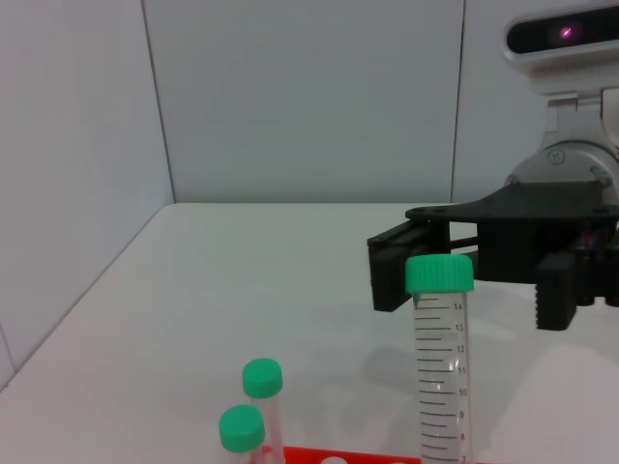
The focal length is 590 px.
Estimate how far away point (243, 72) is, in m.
0.743
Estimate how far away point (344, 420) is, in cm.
43.7
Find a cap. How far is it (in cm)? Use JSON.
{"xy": [263, 382], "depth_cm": 30.3}
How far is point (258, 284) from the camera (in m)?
0.614
